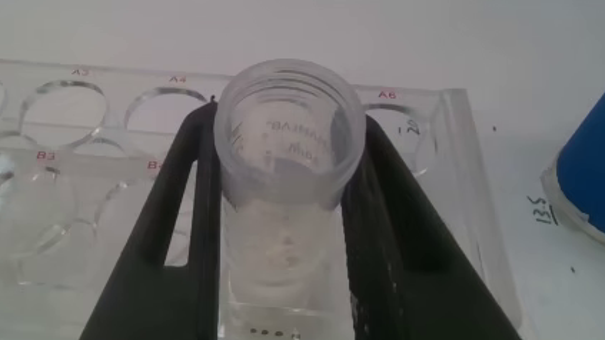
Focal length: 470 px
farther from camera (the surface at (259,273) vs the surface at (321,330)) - The surface at (321,330)
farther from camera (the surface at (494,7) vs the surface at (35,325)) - The surface at (494,7)
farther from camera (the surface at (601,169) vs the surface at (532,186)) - The surface at (532,186)
